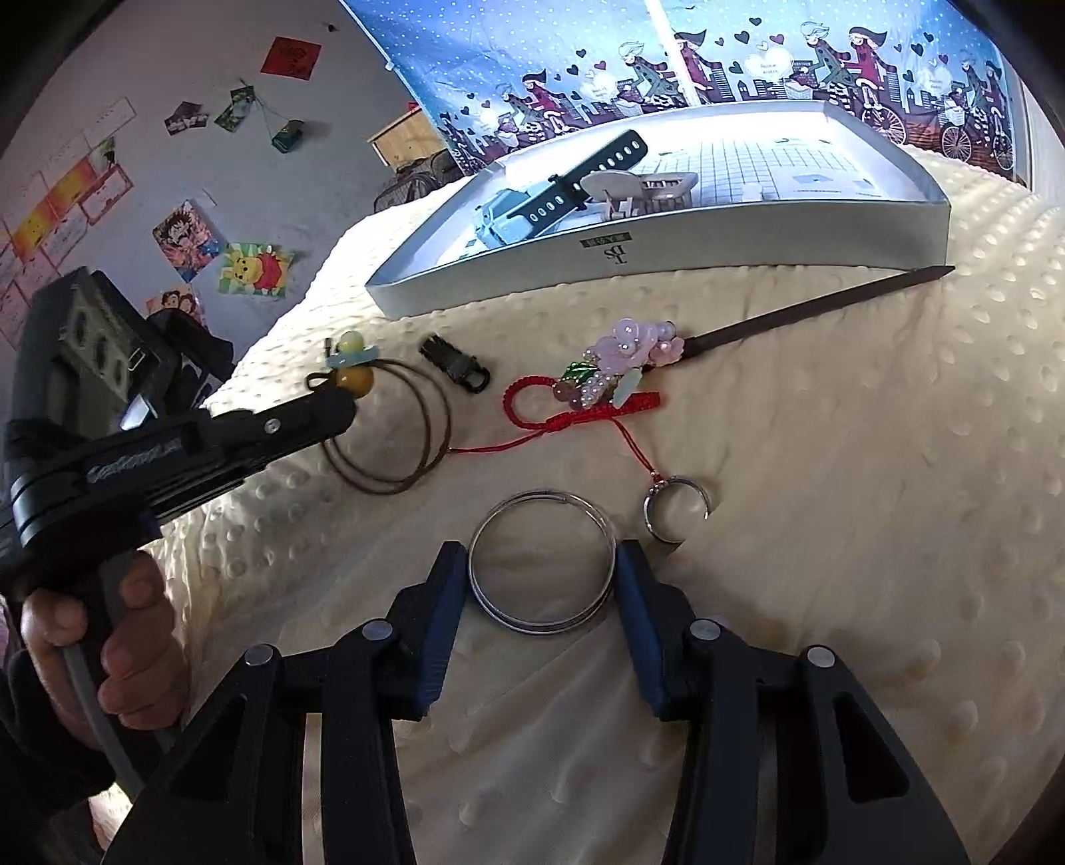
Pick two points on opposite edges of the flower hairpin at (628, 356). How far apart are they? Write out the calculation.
Real size ≈ 4.9 cm
Edges: (569, 405), (671, 322)
Size in the image = √((671 - 569)² + (405 - 322)²) = 132 px
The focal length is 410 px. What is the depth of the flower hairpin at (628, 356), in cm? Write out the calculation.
Depth = focal length × real size / size in the image = 410 × 4.9 / 132 = 15.2 cm
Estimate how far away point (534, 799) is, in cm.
6.7
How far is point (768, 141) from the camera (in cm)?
22.4
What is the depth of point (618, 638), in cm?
9.2
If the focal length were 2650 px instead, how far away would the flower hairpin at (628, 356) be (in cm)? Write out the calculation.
Depth = focal length × real size / size in the image = 2650 × 4.9 / 132 = 98.4 cm
